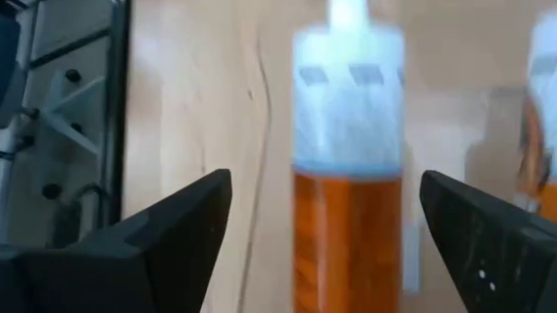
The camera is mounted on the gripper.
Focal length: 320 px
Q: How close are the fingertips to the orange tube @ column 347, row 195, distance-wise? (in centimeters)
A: Looks like 0.6 centimeters.
